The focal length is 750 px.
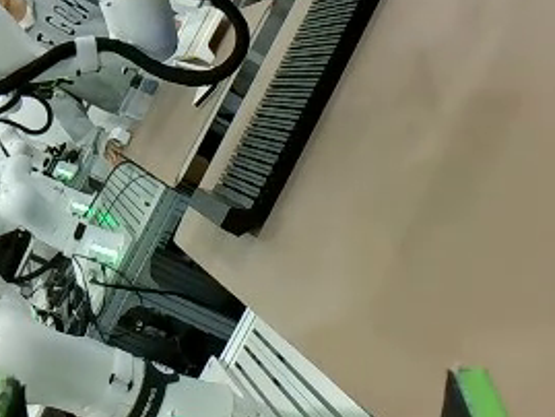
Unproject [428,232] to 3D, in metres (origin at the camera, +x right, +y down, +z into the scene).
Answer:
(0.126, 0.020, 0.616)

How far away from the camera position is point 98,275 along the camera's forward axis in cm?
210.8

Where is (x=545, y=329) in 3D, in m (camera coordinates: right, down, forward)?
(0.171, 0.077, 0.448)

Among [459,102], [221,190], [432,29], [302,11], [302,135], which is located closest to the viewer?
[459,102]

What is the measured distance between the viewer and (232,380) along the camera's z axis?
112.5cm

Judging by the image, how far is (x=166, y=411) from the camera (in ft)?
3.292

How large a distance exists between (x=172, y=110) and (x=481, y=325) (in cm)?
204.3

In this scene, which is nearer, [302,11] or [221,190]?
[221,190]

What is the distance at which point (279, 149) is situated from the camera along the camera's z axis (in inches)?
36.14

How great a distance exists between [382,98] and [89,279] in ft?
4.870

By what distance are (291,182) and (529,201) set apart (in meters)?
0.423

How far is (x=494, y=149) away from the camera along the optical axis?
58.2 centimetres

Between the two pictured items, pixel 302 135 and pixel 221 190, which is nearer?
pixel 302 135

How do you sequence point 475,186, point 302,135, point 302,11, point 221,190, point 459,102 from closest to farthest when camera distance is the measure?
point 475,186
point 459,102
point 302,135
point 221,190
point 302,11

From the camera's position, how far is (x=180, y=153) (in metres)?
2.114

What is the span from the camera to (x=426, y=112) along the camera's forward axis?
0.703 m

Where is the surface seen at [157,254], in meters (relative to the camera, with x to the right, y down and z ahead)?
(-0.365, 0.144, 2.261)

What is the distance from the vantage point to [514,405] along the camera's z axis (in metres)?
0.442

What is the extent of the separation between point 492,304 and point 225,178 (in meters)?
0.587

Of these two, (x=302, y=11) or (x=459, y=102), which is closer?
(x=459, y=102)

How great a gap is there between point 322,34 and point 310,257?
346 millimetres

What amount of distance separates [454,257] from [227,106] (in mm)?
1515

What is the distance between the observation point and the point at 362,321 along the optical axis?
0.636 metres
